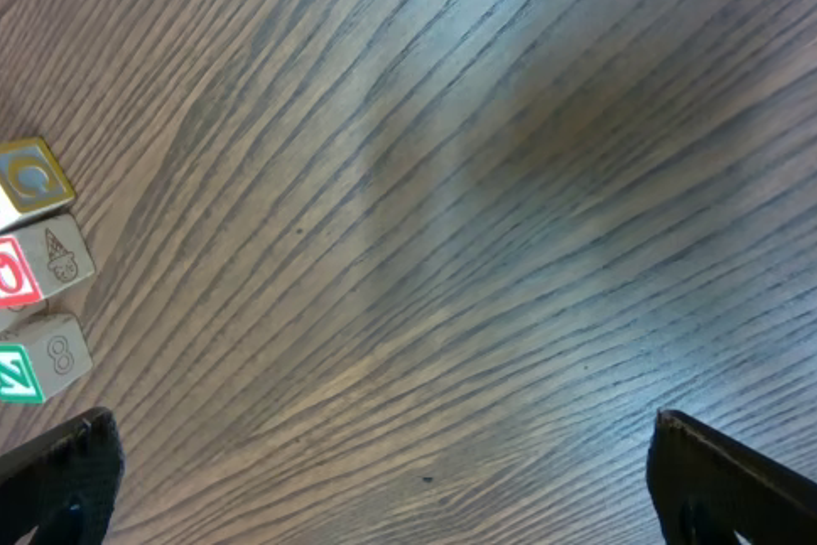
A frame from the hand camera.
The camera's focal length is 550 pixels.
(1) Moving the cream hammer-picture cube at [5, 184] away from the photo's centre by pulling: which side is the puller on, left or right?
Solution: Left.
(2) If every pixel's x were replaced by width minus x, which side would the pale block at [36, 356] land on, left or right?
Solution: Right.
(3) As the wrist camera sees it, which direction, right or left, brings the gripper toward contact with the pale block at [36, 356]?
Solution: Left.
